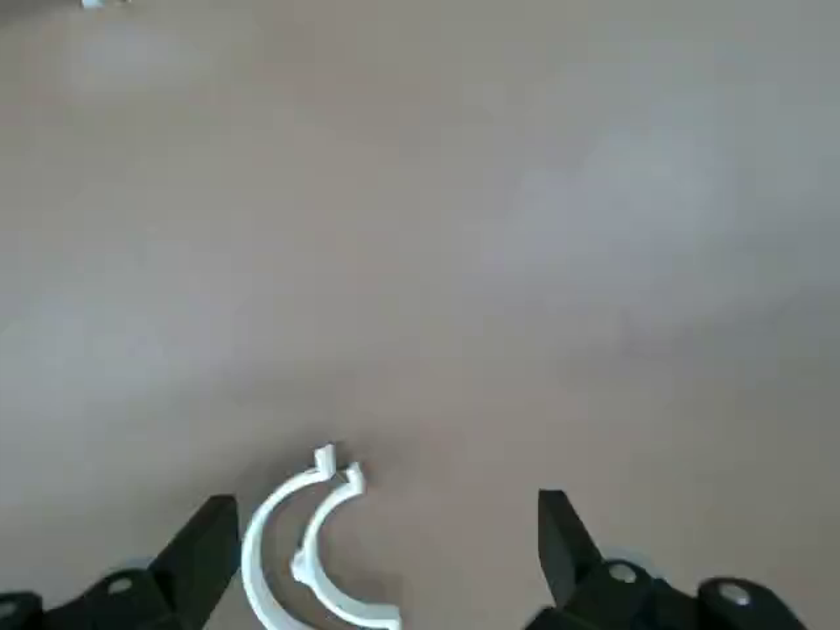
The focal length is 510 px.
Distance, please: fingertips to the small PVC pipe clamp at 307,570. Answer: 33.4cm
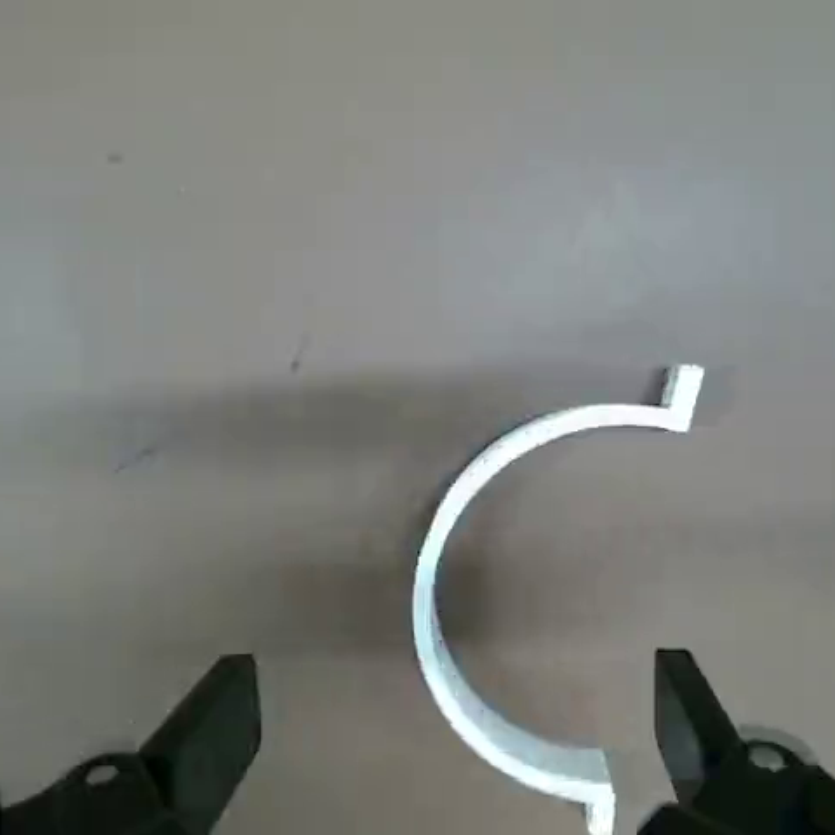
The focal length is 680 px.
Distance, please: fingertips to the small PVC pipe clamp at 569,773. Answer: 15.6cm
